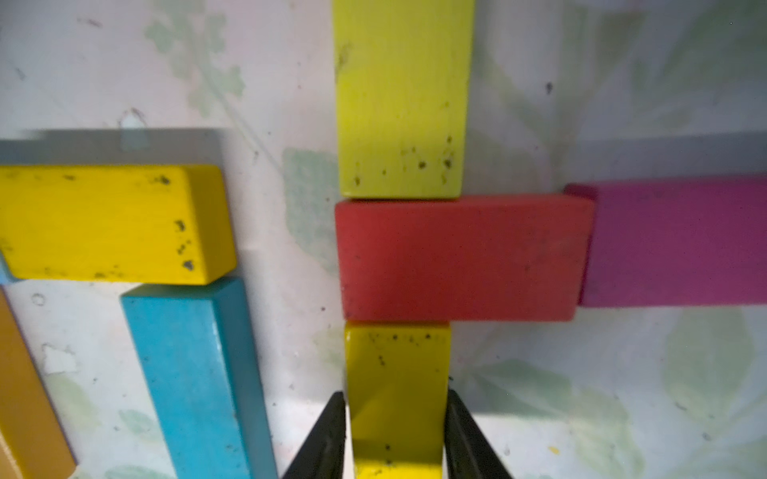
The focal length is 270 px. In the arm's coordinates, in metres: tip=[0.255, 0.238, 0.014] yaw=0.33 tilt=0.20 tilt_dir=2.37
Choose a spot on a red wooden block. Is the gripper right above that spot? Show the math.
Red wooden block: pixel (460, 259)
Where the gripper would land: (385, 398)
Offset right in the image ≈ 0.019 m
Offset up in the image ≈ 0.054 m
Image right, in the arm's axes = (cos(yaw), sin(yaw)) = (cos(0.33), sin(0.33)) = (0.946, 0.324)
Image up, in the arm's axes = (-sin(yaw), cos(yaw)) = (-0.324, 0.946)
Move = offset right × image right + offset up × image up = 0.019 × (0.946, 0.324) + 0.054 × (-0.324, 0.946) = (0.000, 0.057) m
Goal = tip + move = (0.255, 0.238) + (0.000, 0.057) = (0.255, 0.295) m
Distance to move = √(0.000² + 0.057²) = 0.057 m
Lined up (within 0.02 m)? 0.057 ≥ 0.02, so no
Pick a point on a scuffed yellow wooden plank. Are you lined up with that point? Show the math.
Scuffed yellow wooden plank: pixel (396, 365)
Where the gripper would land: (385, 398)
Offset right in the image ≈ 0.004 m
Offset up in the image ≈ 0.023 m
Image right, in the arm's axes = (cos(yaw), sin(yaw)) = (cos(0.33), sin(0.33)) = (0.946, 0.324)
Image up, in the arm's axes = (-sin(yaw), cos(yaw)) = (-0.324, 0.946)
Move = offset right × image right + offset up × image up = 0.004 × (0.946, 0.324) + 0.023 × (-0.324, 0.946) = (-0.004, 0.023) m
Goal = tip + move = (0.255, 0.238) + (-0.004, 0.023) = (0.251, 0.261) m
Distance to move = √((-0.004)² + 0.023²) = 0.023 m
Lined up (within 0.02 m)? 0.023 ≥ 0.02, so no
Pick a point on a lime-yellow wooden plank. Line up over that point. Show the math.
Lime-yellow wooden plank: pixel (400, 95)
Where the gripper would land: (385, 398)
Offset right in the image ≈ 0.004 m
Offset up in the image ≈ 0.088 m
Image right, in the arm's axes = (cos(yaw), sin(yaw)) = (cos(0.33), sin(0.33)) = (0.946, 0.324)
Image up, in the arm's axes = (-sin(yaw), cos(yaw)) = (-0.324, 0.946)
Move = offset right × image right + offset up × image up = 0.004 × (0.946, 0.324) + 0.088 × (-0.324, 0.946) = (-0.025, 0.085) m
Goal = tip + move = (0.255, 0.238) + (-0.025, 0.085) = (0.230, 0.323) m
Distance to move = √((-0.025)² + 0.085²) = 0.089 m
Lined up to begin with (within 0.02 m)? 0.089 ≥ 0.02, so no
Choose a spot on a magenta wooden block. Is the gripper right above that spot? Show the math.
Magenta wooden block: pixel (676, 242)
Where the gripper would land: (385, 398)
Offset right in the image ≈ 0.068 m
Offset up in the image ≈ 0.059 m
Image right, in the arm's axes = (cos(yaw), sin(yaw)) = (cos(0.33), sin(0.33)) = (0.946, 0.324)
Image up, in the arm's axes = (-sin(yaw), cos(yaw)) = (-0.324, 0.946)
Move = offset right × image right + offset up × image up = 0.068 × (0.946, 0.324) + 0.059 × (-0.324, 0.946) = (0.045, 0.078) m
Goal = tip + move = (0.255, 0.238) + (0.045, 0.078) = (0.300, 0.316) m
Distance to move = √(0.045² + 0.078²) = 0.090 m
Lined up (within 0.02 m)? 0.090 ≥ 0.02, so no
